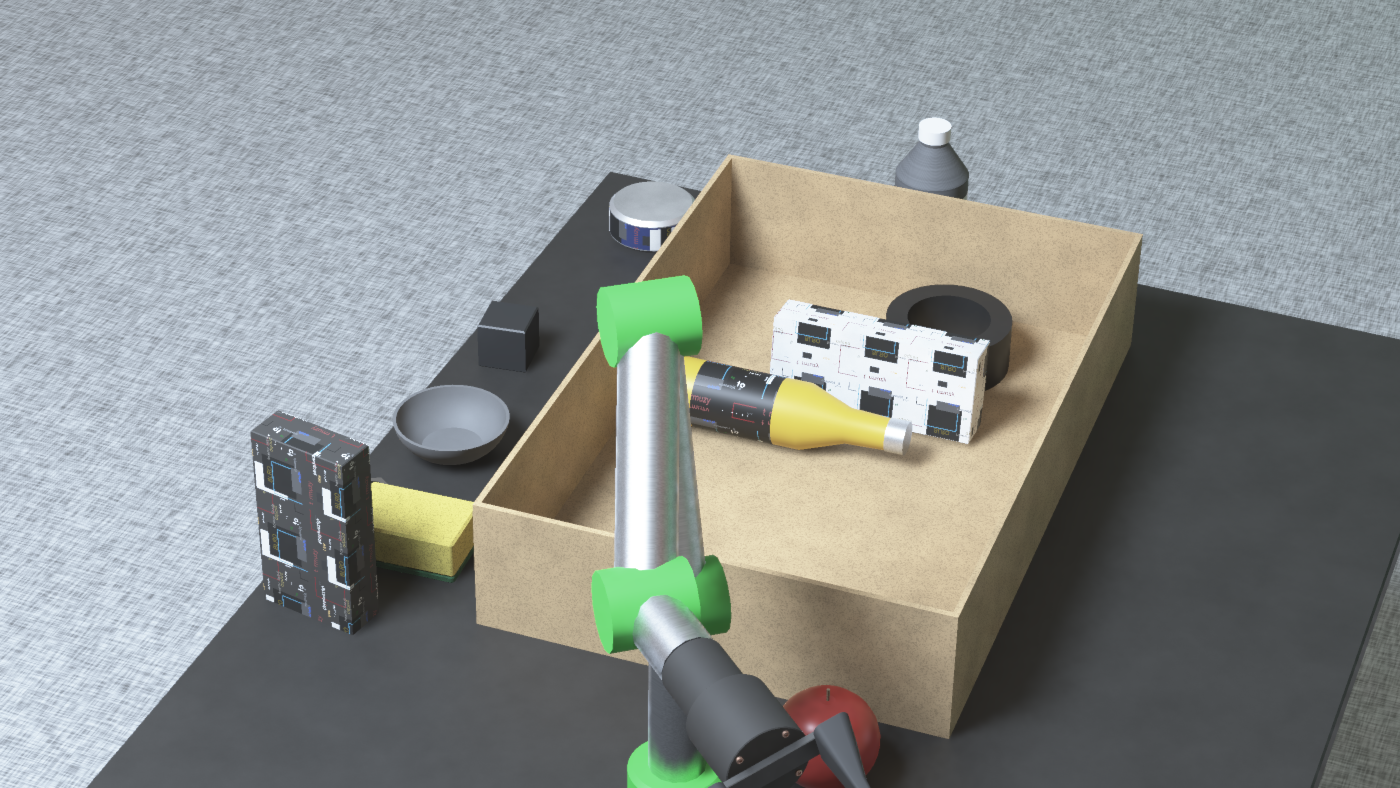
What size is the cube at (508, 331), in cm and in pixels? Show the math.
Actual span ≈ 6.1 cm
Opposite edges: (503, 368), (512, 303)
Span in pixels = sqrt((512 - 503)^2 + (368 - 303)^2) = 66 px
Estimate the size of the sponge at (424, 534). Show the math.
Actual span ≈ 8.3 cm
Opposite edges: (374, 524), (473, 544)
Span in pixels = sqrt((473 - 374)^2 + (544 - 524)^2) = 101 px
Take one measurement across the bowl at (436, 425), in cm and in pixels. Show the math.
Actual span ≈ 10.0 cm
Opposite edges: (393, 425), (507, 425)
Span in pixels = 507 - 393 = 114 px
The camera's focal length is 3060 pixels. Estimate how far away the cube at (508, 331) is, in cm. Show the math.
Depth = focal length * actual span / span in pixels = 3060 * 6.1 / 66 = 282.8 cm
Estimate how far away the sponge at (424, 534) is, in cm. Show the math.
Depth = focal length * actual span / span in pixels = 3060 * 8.3 / 101 = 251.5 cm
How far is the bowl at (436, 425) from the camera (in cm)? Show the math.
Depth = focal length * actual span / span in pixels = 3060 * 10.0 / 114 = 268.4 cm
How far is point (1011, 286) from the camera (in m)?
2.85
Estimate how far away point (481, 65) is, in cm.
456.6
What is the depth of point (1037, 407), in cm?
275.2
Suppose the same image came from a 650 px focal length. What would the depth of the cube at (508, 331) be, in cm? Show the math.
Depth = focal length * actual span / span in pixels = 650 * 6.1 / 66 = 60.1 cm
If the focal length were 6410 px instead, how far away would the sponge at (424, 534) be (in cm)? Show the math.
Depth = focal length * actual span / span in pixels = 6410 * 8.3 / 101 = 526.8 cm
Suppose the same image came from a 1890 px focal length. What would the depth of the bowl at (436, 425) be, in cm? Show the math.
Depth = focal length * actual span / span in pixels = 1890 * 10.0 / 114 = 165.8 cm
